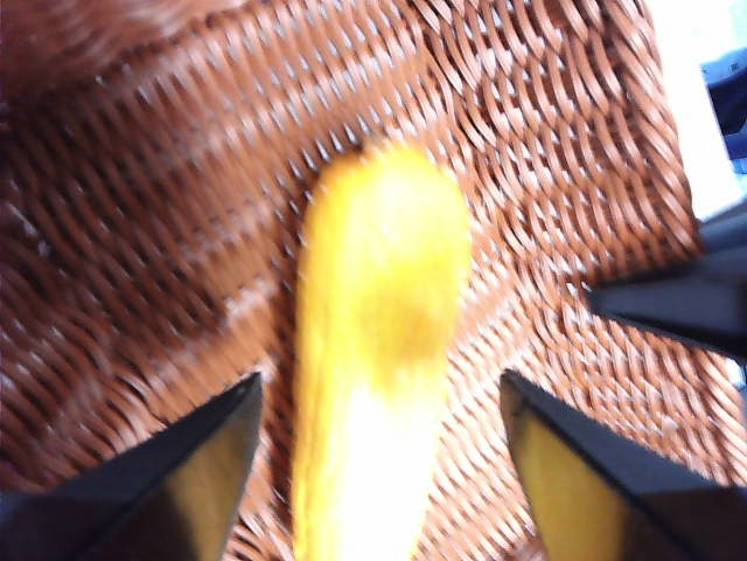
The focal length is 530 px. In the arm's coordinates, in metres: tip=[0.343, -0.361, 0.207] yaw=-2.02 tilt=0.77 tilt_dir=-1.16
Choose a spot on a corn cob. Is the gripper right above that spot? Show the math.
Corn cob: pixel (374, 352)
Going straight down, the gripper lands at: (295, 388)
Error right in the image ≈ 0.018 m
Error up in the image ≈ 0.011 m
Image right, in the arm's axes = (cos(yaw), sin(yaw)) = (cos(-2.02), sin(-2.02)) = (-0.434, -0.901)
Image up, in the arm's axes = (-sin(yaw), cos(yaw)) = (0.901, -0.434)
Move = error right * image right + error up * image up = 0.018 * (-0.434, -0.901) + 0.011 * (0.901, -0.434) = (0.002, -0.021) m
New position = tip + move = (0.343, -0.361) + (0.002, -0.021) = (0.345, -0.382) m
Length of the move = sqrt(0.002^2 + (-0.021)^2) = 0.021 m
Lined up (within 0.02 m)? 0.021 >= 0.02, so no
